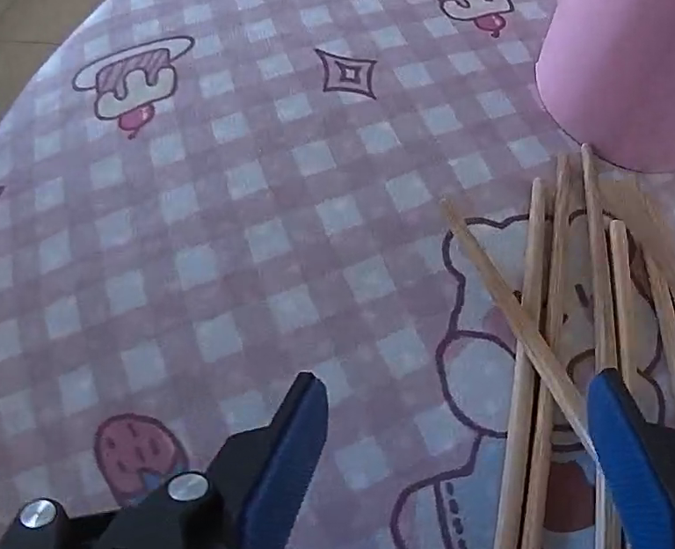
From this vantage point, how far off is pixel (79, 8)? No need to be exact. 128 centimeters.
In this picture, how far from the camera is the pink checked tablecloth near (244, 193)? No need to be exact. 18 centimeters.
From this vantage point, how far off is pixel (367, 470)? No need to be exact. 14 centimeters.
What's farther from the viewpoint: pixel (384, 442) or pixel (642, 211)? Pixel (642, 211).
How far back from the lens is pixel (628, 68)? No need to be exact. 15 centimeters.
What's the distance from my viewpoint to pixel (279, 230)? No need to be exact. 17 centimeters.
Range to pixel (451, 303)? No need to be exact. 16 centimeters.
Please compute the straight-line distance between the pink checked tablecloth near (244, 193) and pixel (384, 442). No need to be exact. 9 centimeters.
